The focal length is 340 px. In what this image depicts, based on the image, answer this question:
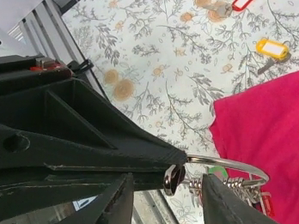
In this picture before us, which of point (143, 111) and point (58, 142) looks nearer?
point (58, 142)

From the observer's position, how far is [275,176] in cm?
39.7

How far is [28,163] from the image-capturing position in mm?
141

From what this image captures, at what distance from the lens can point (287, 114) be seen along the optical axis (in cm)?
42.2

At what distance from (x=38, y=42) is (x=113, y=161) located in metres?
0.62

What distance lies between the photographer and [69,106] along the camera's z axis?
0.17 m

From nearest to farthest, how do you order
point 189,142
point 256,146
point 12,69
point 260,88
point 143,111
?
1. point 12,69
2. point 256,146
3. point 260,88
4. point 189,142
5. point 143,111

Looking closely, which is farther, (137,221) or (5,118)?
(137,221)

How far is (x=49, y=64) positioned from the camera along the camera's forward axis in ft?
0.61

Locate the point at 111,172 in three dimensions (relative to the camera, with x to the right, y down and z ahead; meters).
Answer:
(-0.018, 0.028, 0.156)

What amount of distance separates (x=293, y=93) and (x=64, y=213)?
383mm

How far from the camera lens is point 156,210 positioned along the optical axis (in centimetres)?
46.9

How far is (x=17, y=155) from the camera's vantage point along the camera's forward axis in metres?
0.14

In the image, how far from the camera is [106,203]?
104 mm

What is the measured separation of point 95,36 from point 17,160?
538 millimetres

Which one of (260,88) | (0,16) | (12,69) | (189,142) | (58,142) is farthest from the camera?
(0,16)

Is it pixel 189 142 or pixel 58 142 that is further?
pixel 189 142

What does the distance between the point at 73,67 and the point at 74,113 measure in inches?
18.85

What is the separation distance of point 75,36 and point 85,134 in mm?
542

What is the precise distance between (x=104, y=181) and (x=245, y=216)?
8.1 centimetres

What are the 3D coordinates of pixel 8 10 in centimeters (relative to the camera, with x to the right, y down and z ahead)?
(-29.8, -21.5, 75.0)

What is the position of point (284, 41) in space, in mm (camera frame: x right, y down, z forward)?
(195, -101, 481)

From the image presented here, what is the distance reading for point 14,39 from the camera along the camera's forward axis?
462 mm
